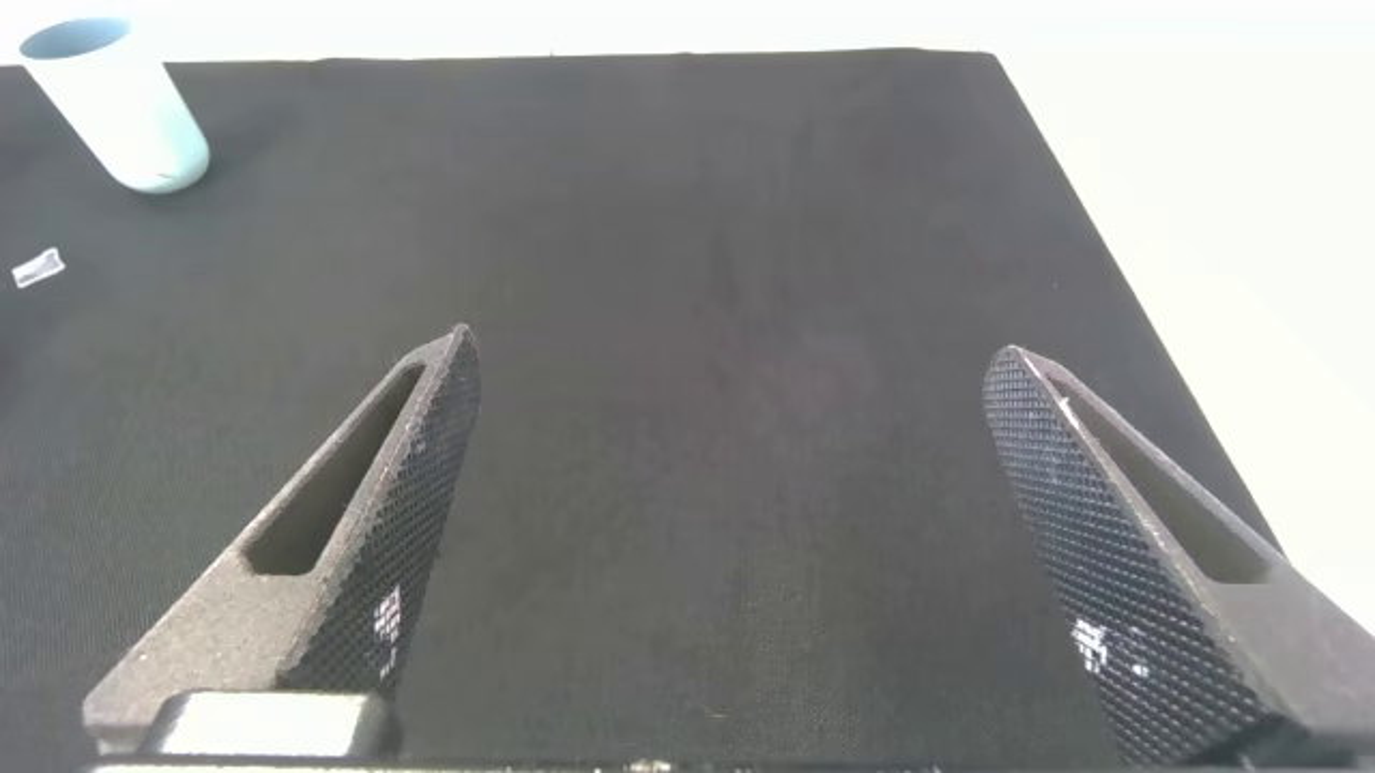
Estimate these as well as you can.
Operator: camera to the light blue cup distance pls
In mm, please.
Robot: 451mm
